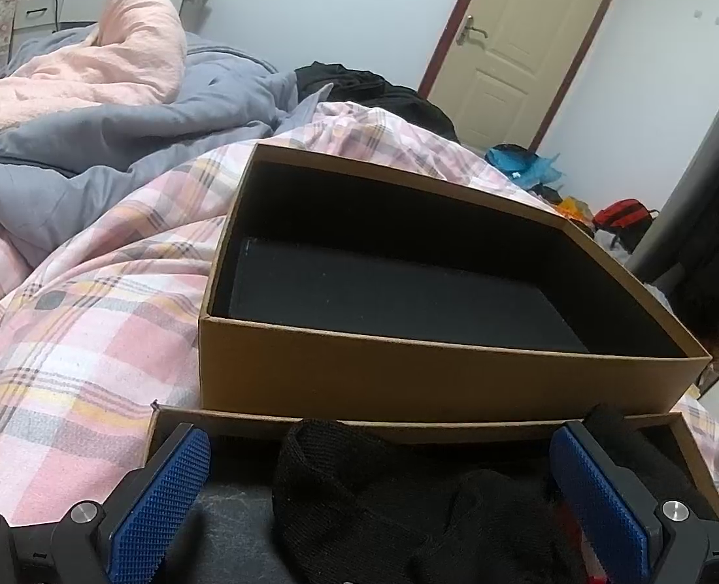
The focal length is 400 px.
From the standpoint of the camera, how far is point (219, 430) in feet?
0.408

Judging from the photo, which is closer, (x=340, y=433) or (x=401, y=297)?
(x=340, y=433)

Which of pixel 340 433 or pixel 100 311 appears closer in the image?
pixel 340 433

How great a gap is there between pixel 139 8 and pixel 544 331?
0.547m

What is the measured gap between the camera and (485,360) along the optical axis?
0.128 metres

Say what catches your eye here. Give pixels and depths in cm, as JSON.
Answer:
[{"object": "door", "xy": [518, 35], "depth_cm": 162.7}, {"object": "black knit sock", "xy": [407, 492], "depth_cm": 12.5}, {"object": "pink plaid duvet", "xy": [34, 336], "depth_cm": 12.8}]

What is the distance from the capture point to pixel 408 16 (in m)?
1.533

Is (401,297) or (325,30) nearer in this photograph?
(401,297)

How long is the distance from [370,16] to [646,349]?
1831 millimetres

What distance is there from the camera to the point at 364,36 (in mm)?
1576

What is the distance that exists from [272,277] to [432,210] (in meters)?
0.135

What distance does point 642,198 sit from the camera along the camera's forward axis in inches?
54.84

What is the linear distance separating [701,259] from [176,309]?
1.305 m

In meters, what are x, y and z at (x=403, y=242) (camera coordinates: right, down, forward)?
(0.035, -0.040, 0.320)

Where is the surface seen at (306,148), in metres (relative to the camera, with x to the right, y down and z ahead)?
(-0.054, -0.144, 0.384)

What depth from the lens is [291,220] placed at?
0.297 meters

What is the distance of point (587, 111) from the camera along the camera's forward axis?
1720mm

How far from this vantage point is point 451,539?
0.110 m
